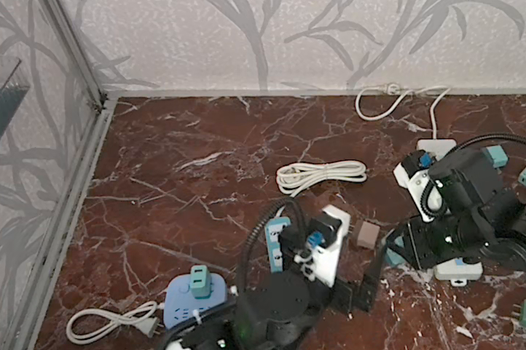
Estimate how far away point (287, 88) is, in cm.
129.2
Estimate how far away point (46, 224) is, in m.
1.083
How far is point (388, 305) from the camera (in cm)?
92.3
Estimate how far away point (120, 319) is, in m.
0.899
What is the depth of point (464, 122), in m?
1.203
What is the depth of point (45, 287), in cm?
97.2
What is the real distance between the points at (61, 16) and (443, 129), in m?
0.831
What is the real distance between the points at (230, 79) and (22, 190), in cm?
49.4
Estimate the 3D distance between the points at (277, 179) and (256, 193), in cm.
5.3
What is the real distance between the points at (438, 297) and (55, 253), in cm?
71.7
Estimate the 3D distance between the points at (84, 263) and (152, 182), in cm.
20.1
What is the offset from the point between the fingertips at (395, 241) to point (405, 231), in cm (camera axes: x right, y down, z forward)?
0.1, -3.2, -10.1
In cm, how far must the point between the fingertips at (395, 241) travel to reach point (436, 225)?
11.9
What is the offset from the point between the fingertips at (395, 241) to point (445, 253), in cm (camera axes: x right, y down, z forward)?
5.0, -0.5, -11.0
